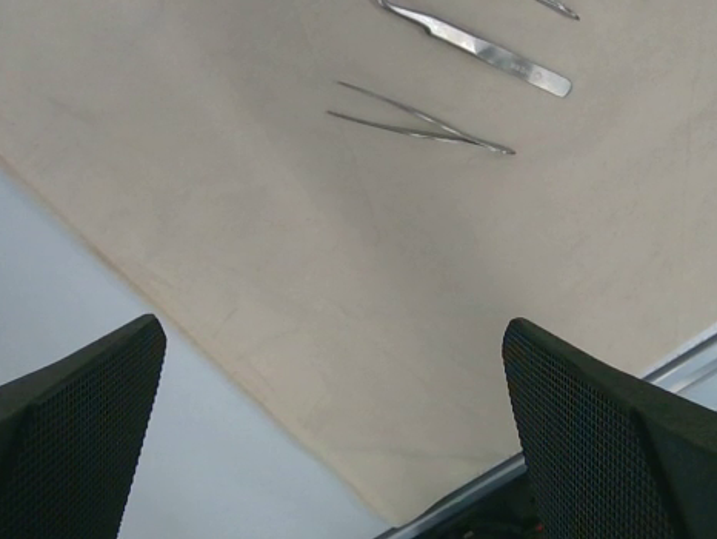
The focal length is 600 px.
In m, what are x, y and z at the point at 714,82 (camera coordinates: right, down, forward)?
(0.188, -0.099, 0.317)

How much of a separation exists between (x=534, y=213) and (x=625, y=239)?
0.06m

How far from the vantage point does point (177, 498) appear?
412 millimetres

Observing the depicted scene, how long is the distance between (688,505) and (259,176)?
10.97 inches

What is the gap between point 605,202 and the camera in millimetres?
341

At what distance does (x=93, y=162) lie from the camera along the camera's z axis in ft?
1.04

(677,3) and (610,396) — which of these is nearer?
(610,396)

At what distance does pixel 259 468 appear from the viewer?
40.5cm

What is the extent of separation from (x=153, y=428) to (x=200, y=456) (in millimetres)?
37

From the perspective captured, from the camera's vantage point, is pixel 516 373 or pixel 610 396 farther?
pixel 516 373

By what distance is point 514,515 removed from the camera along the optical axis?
419 millimetres

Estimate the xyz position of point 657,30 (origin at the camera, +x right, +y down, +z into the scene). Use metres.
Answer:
(0.153, -0.122, 0.305)

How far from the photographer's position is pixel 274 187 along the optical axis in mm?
327

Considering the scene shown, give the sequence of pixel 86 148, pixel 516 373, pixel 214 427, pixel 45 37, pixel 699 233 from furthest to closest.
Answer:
pixel 214 427 > pixel 699 233 > pixel 86 148 > pixel 45 37 > pixel 516 373

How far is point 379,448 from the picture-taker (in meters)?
0.40

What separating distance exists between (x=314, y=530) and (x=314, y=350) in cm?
14.8

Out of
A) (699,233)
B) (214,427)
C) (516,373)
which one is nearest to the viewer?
(516,373)

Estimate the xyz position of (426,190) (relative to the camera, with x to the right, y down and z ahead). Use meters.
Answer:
(0.038, -0.044, 0.333)

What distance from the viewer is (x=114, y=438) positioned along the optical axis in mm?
117

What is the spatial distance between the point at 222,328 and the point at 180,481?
0.406 feet

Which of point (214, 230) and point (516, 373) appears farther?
point (214, 230)

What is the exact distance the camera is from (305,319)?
0.36 meters

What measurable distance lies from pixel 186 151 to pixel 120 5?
78mm
